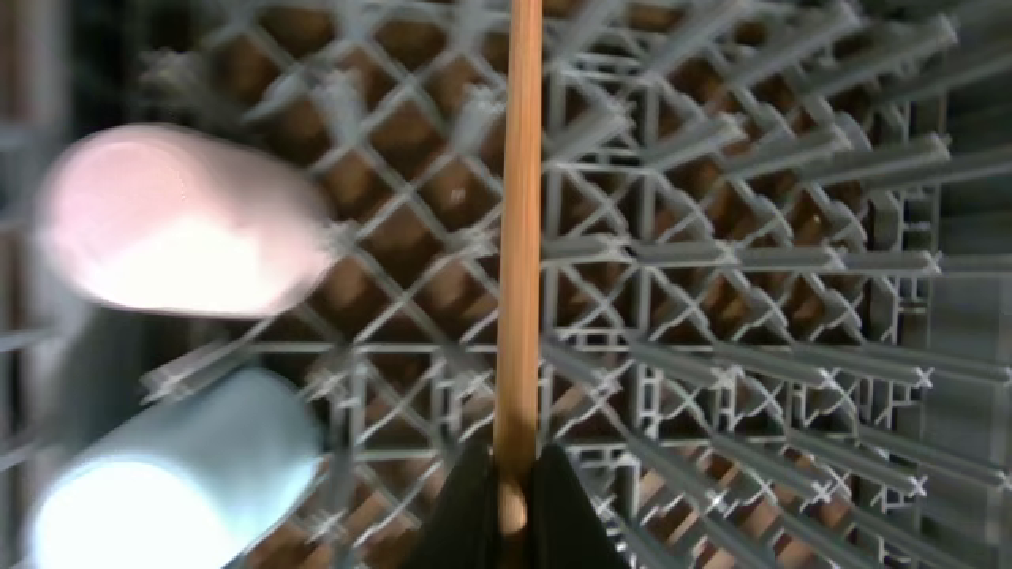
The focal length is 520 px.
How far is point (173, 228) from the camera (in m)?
0.16
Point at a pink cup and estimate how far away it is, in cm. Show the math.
Location: (184, 229)
Edge pixels: (179, 313), (195, 132)
Apparent span = sqrt((195 - 179)^2 + (313 - 132)^2) = 182 px
Real span: about 6.0 cm
Depth = focal length * real span / apparent span = 520 * 6.0 / 182 = 17.1 cm
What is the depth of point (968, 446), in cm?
30.0
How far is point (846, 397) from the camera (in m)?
0.31
